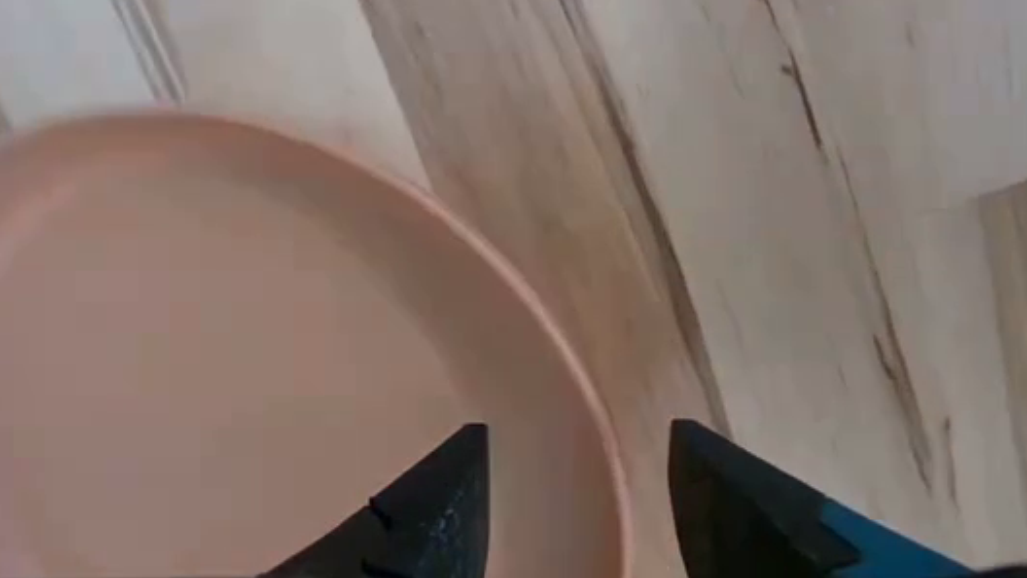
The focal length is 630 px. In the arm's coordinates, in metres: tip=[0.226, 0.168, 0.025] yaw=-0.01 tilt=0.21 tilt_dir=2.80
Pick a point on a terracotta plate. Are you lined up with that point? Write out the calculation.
Terracotta plate: pixel (207, 324)
Spot straight below the gripper: (602, 380)
Error right in the image ~ -0.094 m
Error up in the image ~ 0.010 m
Image right, in the arm's axes = (cos(yaw), sin(yaw)) = (cos(-0.01), sin(-0.01)) = (1.000, -0.010)
Image up, in the arm's axes = (-sin(yaw), cos(yaw)) = (0.010, 1.000)
Move = error right * image right + error up * image up = -0.094 * (1.000, -0.010) + 0.010 * (0.010, 1.000) = (-0.094, 0.011) m
New position = tip + move = (0.226, 0.168) + (-0.094, 0.011) = (0.132, 0.179) m
Distance to move = sqrt((-0.094)**2 + 0.011**2) = 0.095 m
Lined up (within 0.02 m)? 0.095 >= 0.02, so no
